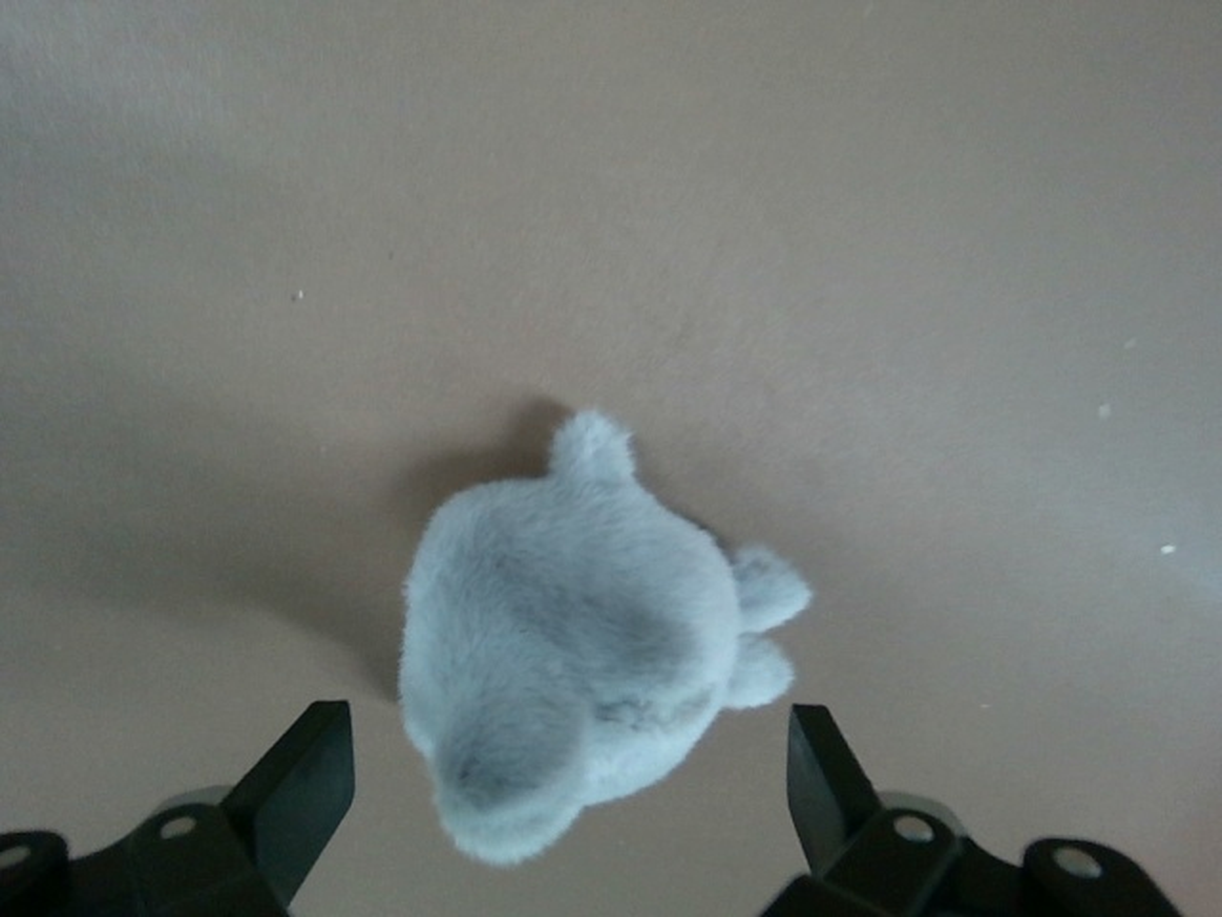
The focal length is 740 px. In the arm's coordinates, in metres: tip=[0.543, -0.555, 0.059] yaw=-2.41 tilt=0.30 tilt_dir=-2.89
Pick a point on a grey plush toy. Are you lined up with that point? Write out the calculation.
Grey plush toy: pixel (573, 640)
Spot straight below the gripper: (570, 746)
Offset right in the image ≈ 0.005 m
Offset up in the image ≈ 0.019 m
Image right, in the arm's axes = (cos(yaw), sin(yaw)) = (cos(-2.41), sin(-2.41)) = (-0.744, -0.668)
Image up, in the arm's axes = (-sin(yaw), cos(yaw)) = (0.668, -0.744)
Move = offset right × image right + offset up × image up = 0.005 × (-0.744, -0.668) + 0.019 × (0.668, -0.744) = (0.009, -0.017) m
Target = tip + move = (0.543, -0.555) + (0.009, -0.017) = (0.552, -0.572) m
Distance to move = √(0.009² + (-0.017)²) = 0.019 m
Lined up (within 0.02 m)? 0.019 < 0.02, so yes
